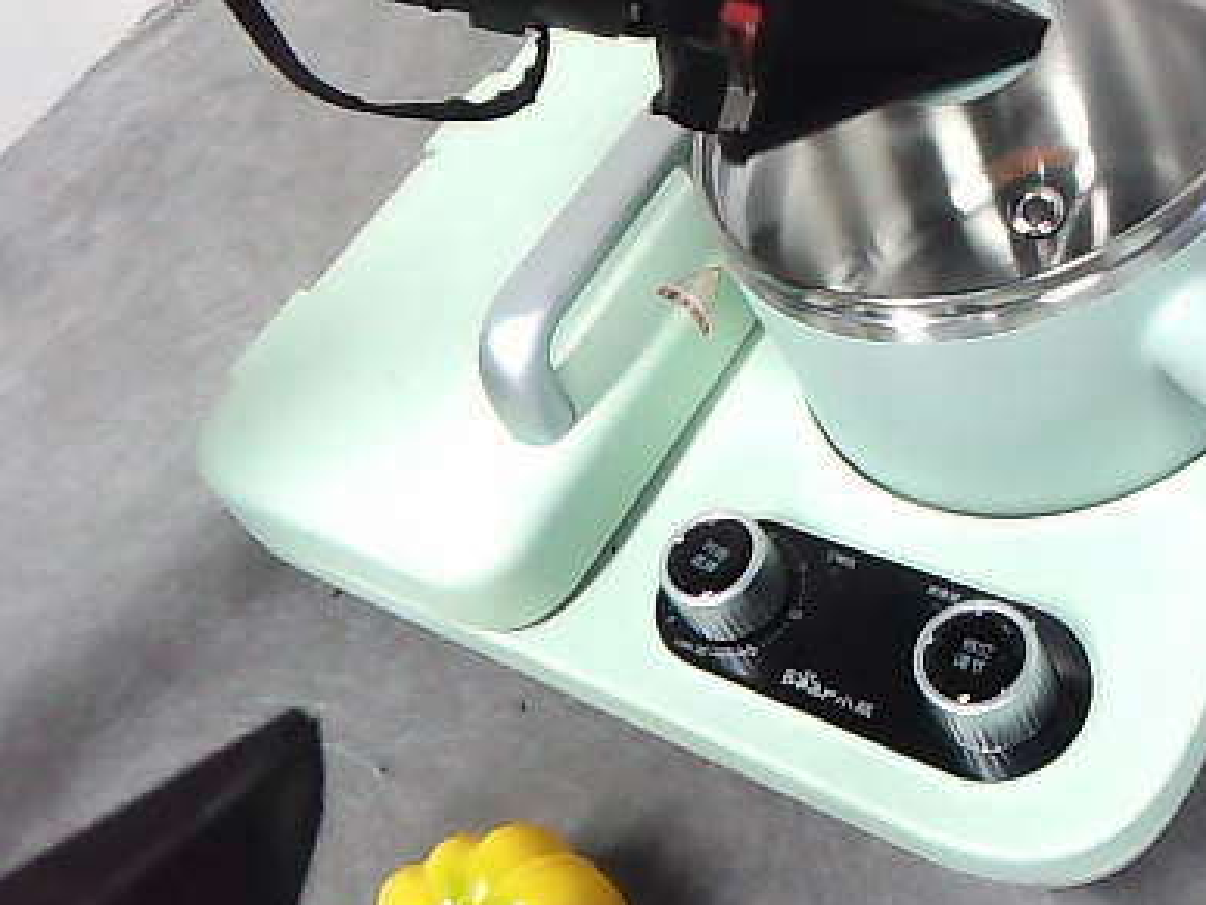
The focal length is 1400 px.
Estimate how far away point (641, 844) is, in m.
0.434
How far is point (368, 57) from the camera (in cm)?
79.0
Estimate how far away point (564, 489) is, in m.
0.421
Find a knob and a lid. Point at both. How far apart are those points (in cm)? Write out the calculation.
Knob: pixel (725, 576), depth: about 39.4 cm
Lid: pixel (968, 209), depth: about 39.8 cm
Offset across the image: about 12.5 cm
Depth offset = 39.8 - 39.4 = 0.4 cm
Straight-line distance = sqrt(offset across the image^2 + depth offset^2) = sqrt(12.5^2 + 0.4^2) = 12.5 cm
